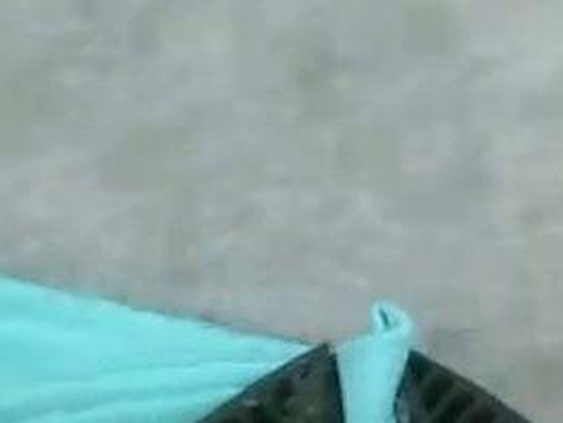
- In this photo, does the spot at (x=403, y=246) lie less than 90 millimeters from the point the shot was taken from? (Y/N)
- N.
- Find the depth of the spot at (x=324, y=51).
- 145 millimeters.
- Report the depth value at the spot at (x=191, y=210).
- 150 millimeters.
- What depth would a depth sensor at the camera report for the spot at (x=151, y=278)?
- 151 millimeters.
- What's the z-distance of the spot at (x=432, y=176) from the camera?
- 152 millimeters.
